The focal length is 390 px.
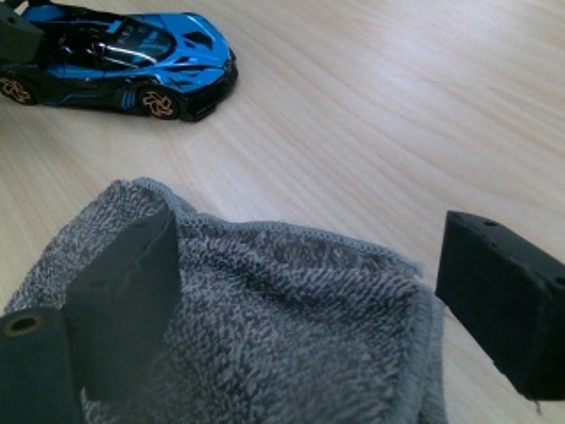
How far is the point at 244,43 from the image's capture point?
0.817 ft

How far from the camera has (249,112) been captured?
21.3 cm

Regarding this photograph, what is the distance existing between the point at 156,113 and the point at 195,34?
0.053m

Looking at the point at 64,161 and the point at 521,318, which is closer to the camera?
the point at 521,318

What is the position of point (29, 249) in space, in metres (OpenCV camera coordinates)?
(-0.114, 0.017, 0.171)

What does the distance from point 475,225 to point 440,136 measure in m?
0.123

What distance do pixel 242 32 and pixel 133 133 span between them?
10.6cm

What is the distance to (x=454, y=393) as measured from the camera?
0.431 ft

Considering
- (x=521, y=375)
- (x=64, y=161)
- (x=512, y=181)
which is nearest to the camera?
(x=521, y=375)

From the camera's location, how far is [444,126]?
0.656 ft

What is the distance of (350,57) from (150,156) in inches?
5.24

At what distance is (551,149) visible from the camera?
18.8 centimetres

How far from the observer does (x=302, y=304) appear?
10.6cm

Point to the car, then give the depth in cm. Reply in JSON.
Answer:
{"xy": [115, 68], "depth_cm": 20.3}

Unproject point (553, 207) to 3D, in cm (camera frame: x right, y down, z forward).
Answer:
(11.9, -0.2, 17.0)

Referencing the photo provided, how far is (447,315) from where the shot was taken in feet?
0.464

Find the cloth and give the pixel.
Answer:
[274,325]

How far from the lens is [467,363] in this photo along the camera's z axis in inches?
5.37

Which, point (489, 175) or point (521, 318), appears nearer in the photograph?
point (521, 318)
